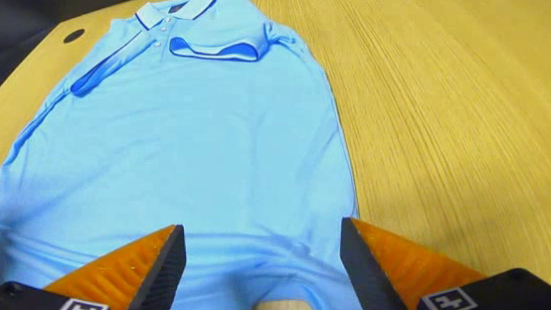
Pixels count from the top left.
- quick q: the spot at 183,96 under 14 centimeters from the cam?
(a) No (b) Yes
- (a) No
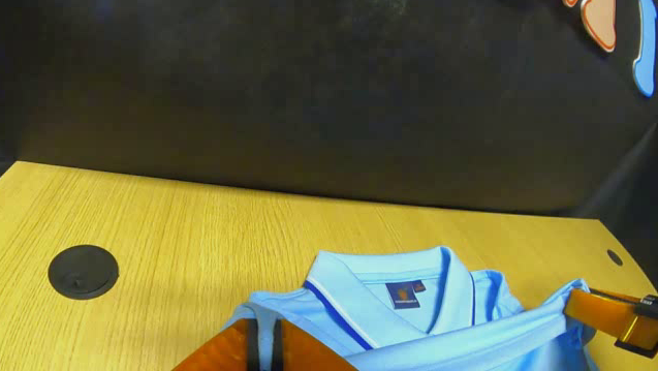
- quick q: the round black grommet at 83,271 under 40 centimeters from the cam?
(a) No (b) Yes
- (b) Yes
